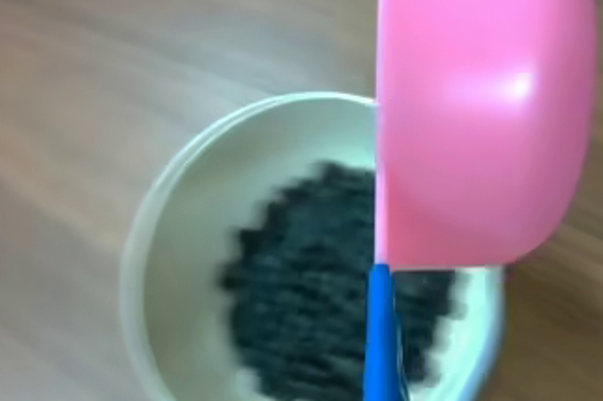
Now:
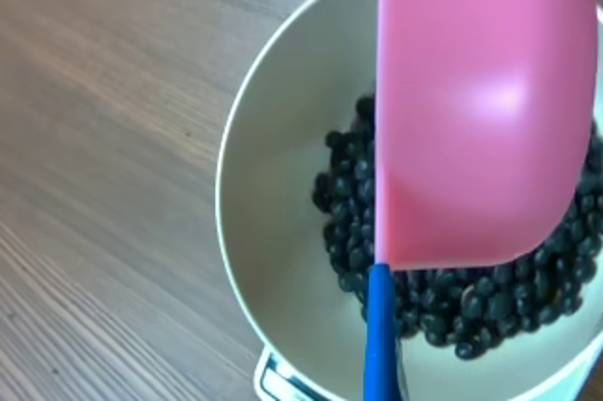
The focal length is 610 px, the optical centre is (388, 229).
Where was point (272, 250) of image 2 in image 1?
[179, 324]
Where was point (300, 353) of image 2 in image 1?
out of view
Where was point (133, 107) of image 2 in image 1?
[45, 195]
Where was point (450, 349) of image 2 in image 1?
out of view
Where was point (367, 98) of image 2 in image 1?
[271, 202]
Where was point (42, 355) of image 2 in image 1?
out of view
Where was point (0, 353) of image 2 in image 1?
out of view
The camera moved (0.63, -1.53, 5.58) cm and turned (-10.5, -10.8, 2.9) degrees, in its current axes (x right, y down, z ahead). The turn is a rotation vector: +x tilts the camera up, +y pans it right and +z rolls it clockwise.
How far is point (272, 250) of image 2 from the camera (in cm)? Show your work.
In image 1: (179, 324)
Lens distortion: small
Without the rotation = (179, 324) rotated by (10.5, 10.8, -2.9) degrees = (305, 217)
Parallax in x = 305 - 272 = 33 px
Pixels from centre = 305 - 388 = -83 px
Depth = (focal length * move right - pixels from centre * move ahead) / parallax = (610 * 0.63 - (-83) * 5.58) / 33 = (384.3 - (-463.14)) / 33 = 847.44 / 33 = 25.7 cm
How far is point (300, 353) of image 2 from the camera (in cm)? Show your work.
In image 1: out of view, so can't triangulate
Depth: about 23.7 cm
